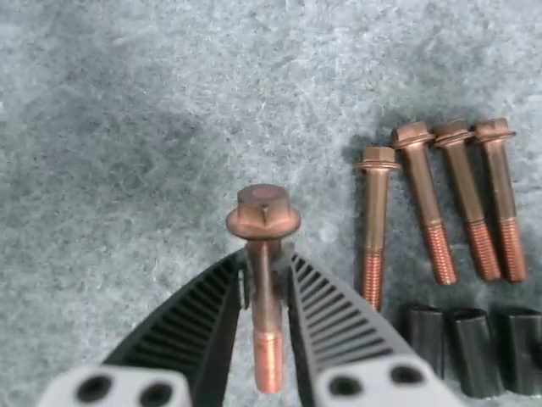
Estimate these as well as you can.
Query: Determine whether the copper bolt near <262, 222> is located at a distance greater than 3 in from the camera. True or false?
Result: True
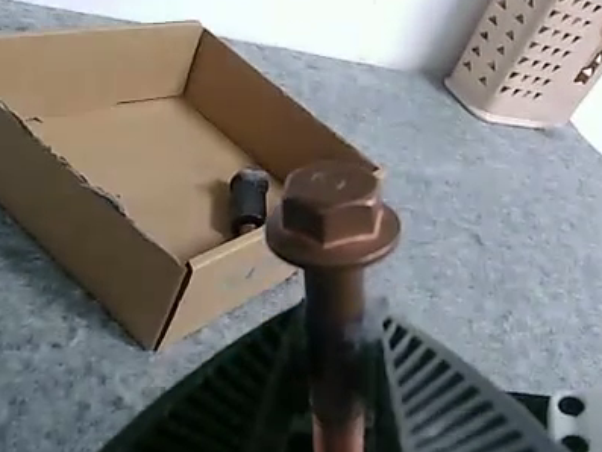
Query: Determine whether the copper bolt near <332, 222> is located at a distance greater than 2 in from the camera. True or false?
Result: True
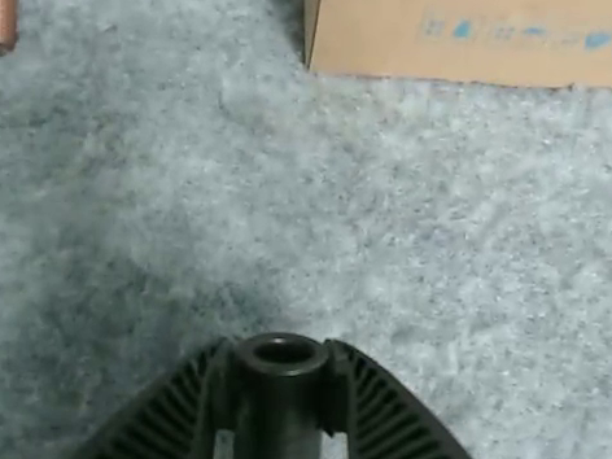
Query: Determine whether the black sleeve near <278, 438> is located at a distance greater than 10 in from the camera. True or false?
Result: False
